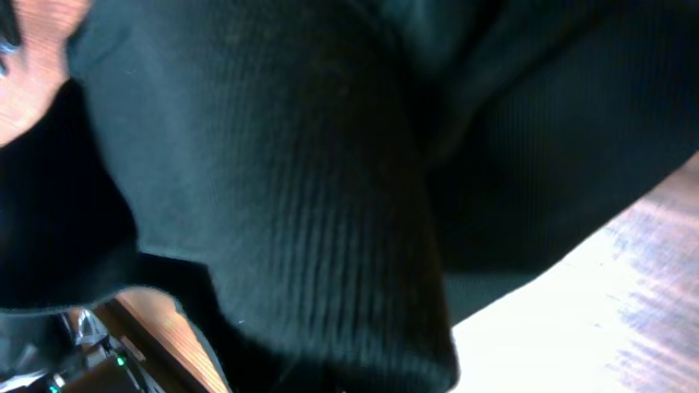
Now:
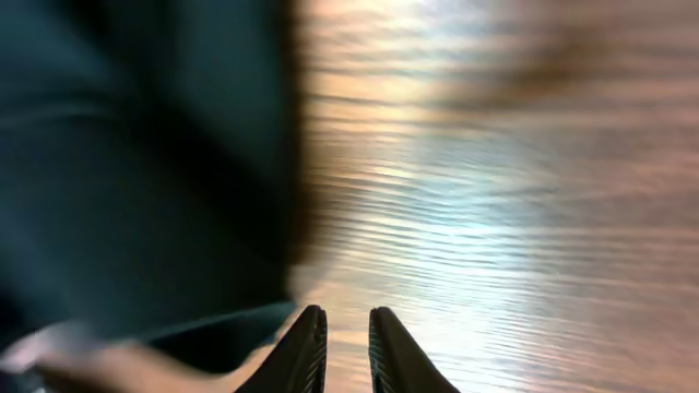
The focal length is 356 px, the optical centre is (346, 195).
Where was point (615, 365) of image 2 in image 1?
out of view
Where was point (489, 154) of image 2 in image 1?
out of view
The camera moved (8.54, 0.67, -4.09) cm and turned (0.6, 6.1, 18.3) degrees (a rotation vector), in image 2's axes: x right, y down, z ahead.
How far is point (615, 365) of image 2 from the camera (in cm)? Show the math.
Same point in image 1: out of view, so can't triangulate
Estimated depth ~ 14.1 cm
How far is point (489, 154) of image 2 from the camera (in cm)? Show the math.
Same point in image 1: out of view, so can't triangulate
Estimated depth ~ 12.0 cm
